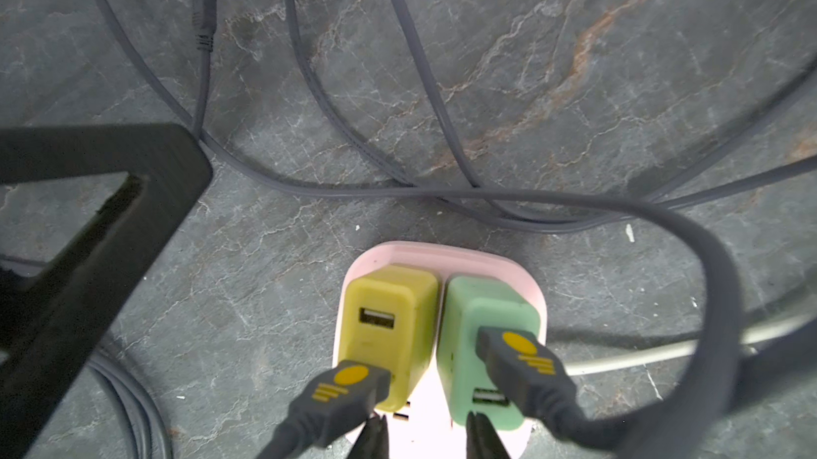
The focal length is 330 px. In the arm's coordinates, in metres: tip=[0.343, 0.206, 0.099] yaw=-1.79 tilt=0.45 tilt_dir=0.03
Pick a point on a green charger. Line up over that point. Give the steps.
Green charger: at (465, 357)
Spot straight below the gripper: (437, 393)
Error right in the picture ≈ 0.011 m
Error up in the picture ≈ 0.016 m
Picture right, in the arm's axes = (cos(yaw), sin(yaw)) = (cos(-1.79), sin(-1.79)) = (-0.217, -0.976)
Picture up, in the arm's axes = (-sin(yaw), cos(yaw)) = (0.976, -0.217)
Move = error right × picture right + error up × picture up = 0.011 × (-0.217, -0.976) + 0.016 × (0.976, -0.217) = (0.013, -0.014) m
Goal = tip + move = (0.343, 0.206) + (0.013, -0.014) = (0.356, 0.192) m
Length of the move = √(0.013² + (-0.014)²) = 0.019 m
Lined up before moving (within 0.02 m)? 0.019 < 0.02, so yes
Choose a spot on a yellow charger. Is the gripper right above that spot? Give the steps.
Yellow charger: at (389, 316)
Spot straight below the gripper: (437, 393)
Error right in the picture ≈ -0.015 m
Error up in the picture ≈ 0.026 m
Picture right, in the arm's axes = (cos(yaw), sin(yaw)) = (cos(-1.79), sin(-1.79)) = (-0.217, -0.976)
Picture up, in the arm's axes = (-sin(yaw), cos(yaw)) = (0.976, -0.217)
Move = error right × picture right + error up × picture up = -0.015 × (-0.217, -0.976) + 0.026 × (0.976, -0.217) = (0.029, 0.009) m
Goal = tip + move = (0.343, 0.206) + (0.029, 0.009) = (0.372, 0.215) m
Length of the move = √(0.029² + 0.009²) = 0.030 m
Lined up (within 0.02 m)? 0.030 ≥ 0.02, so no
